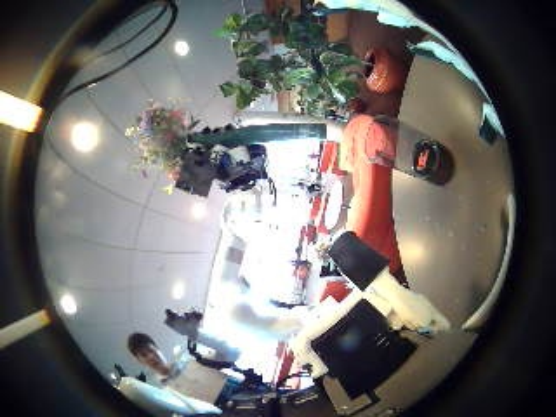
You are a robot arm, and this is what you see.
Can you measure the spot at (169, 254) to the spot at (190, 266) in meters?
Roughly 0.60 m
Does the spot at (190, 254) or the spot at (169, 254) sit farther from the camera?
The spot at (190, 254)
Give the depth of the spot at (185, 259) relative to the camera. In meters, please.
Roughly 1.96 m
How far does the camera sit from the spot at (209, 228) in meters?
Roughly 2.61 m
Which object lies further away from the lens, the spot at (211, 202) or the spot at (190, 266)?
The spot at (211, 202)
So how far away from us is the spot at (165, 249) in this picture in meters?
Roughly 1.57 m
